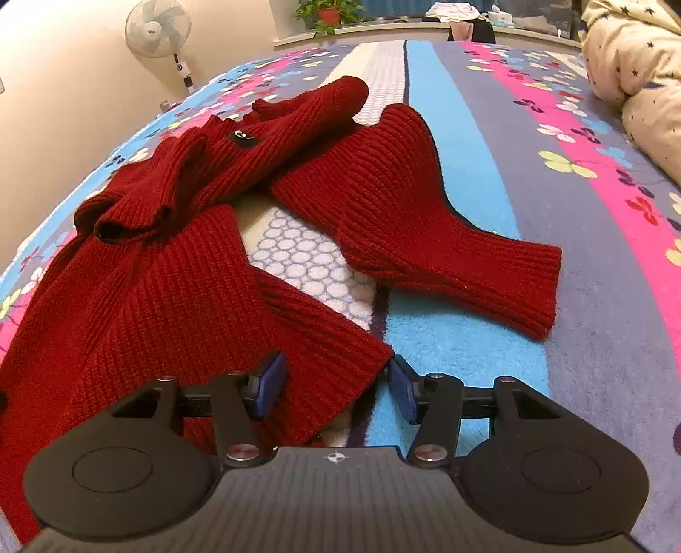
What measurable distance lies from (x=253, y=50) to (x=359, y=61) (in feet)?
4.152

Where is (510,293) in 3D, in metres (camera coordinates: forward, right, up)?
(0.173, 0.106, -0.005)

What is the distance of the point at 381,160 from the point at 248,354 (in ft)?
0.462

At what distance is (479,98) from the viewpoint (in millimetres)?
464

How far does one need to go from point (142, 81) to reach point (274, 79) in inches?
55.39

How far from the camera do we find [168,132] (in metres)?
0.638

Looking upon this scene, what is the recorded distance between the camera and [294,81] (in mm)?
711

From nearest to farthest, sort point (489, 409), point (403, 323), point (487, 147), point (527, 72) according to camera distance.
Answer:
1. point (489, 409)
2. point (403, 323)
3. point (487, 147)
4. point (527, 72)

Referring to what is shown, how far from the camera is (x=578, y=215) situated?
0.233m

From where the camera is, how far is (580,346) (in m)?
0.155

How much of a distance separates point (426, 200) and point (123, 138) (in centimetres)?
195.0

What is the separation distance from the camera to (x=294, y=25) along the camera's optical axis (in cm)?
163.5

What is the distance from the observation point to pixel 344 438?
140mm

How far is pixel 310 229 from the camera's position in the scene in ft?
0.824

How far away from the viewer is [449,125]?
38.2cm

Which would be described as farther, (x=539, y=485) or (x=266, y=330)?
(x=266, y=330)

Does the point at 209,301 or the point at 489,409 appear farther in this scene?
the point at 209,301

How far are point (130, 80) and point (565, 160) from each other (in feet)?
7.042

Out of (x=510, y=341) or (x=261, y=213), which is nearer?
(x=510, y=341)

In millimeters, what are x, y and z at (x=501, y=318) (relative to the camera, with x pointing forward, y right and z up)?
(174, 100, -20)

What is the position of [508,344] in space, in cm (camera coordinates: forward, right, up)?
(16.8, 10.3, -3.6)

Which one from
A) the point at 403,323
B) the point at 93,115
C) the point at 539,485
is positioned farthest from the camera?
the point at 93,115

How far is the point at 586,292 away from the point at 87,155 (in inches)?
76.65
